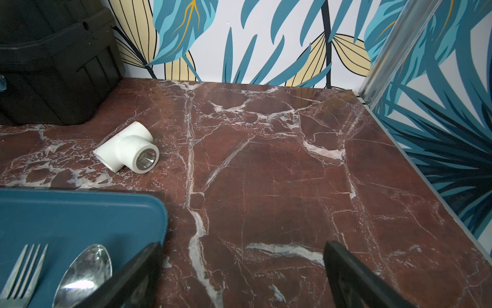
Are my fingertips within 9 centimetres of the blue tray at (70, 220)? Yes or no?
no
Range to the white tee fitting at (129, 150)? No need to be exact. Say it as you would aloud.
twenty centimetres
Would you say the white tee fitting at (129, 150) is left or right of the gripper?
left
